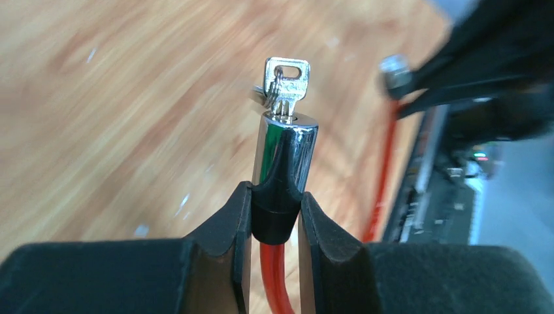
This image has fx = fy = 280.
estimated depth of point column 525, row 214	50.0 cm.
point column 205, row 229 vs point column 214, row 267 nearer	Point column 214, row 267.
point column 500, row 165 distance to camera	50.6 cm.
point column 205, row 229 ↔ point column 515, row 27 distance	18.3 cm.
